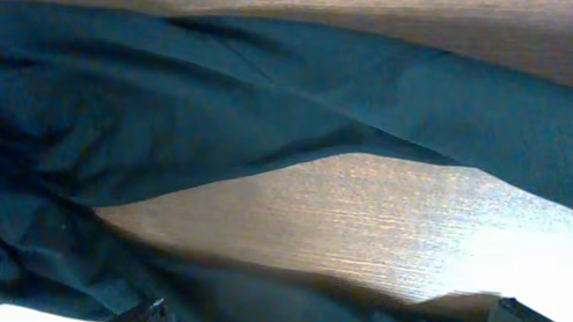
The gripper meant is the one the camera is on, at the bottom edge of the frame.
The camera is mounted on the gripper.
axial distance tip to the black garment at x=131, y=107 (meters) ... 0.218
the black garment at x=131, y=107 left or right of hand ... left
